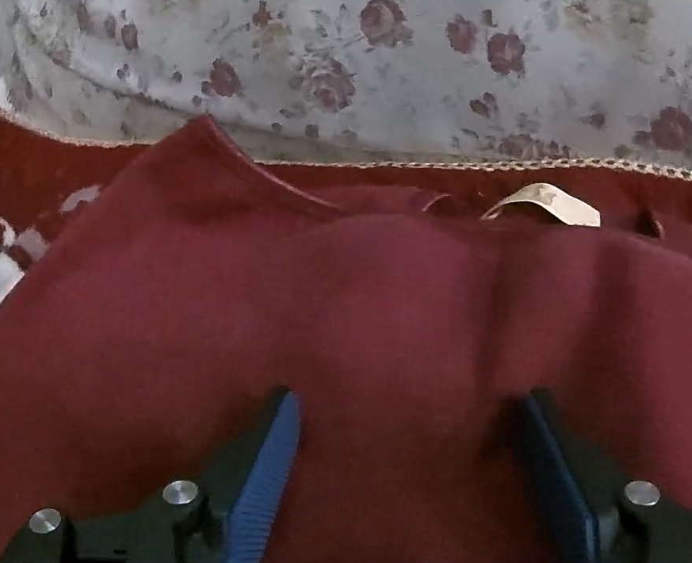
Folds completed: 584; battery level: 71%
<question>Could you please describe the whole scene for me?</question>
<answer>A dark red piece of cloth fills most of the view, with a small pale strip sticking up along its far edge. Behind it is a light fabric printed with flowers, and a red patterned surface shows between the two. Two black and blue gripper fingers with silver fasteners come in from the bottom.</answer>
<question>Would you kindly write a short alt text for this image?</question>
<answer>Two gripper fingers reach over a dark red cloth lying beside a pale floral fabric.</answer>
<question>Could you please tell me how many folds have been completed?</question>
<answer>584 folds have been completed.</answer>
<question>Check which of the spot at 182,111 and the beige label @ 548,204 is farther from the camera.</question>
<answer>I think the spot at 182,111.</answer>
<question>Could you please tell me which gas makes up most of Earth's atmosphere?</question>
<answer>Nitrogen.</answer>
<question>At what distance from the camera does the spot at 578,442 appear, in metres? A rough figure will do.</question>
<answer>0.09 m or so.</answer>
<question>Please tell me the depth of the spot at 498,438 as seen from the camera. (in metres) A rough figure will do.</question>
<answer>Roughly 0.11 m from the viewpoint.</answer>
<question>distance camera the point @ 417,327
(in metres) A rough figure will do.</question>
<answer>It's roughly 0.14 m from the lens.</answer>
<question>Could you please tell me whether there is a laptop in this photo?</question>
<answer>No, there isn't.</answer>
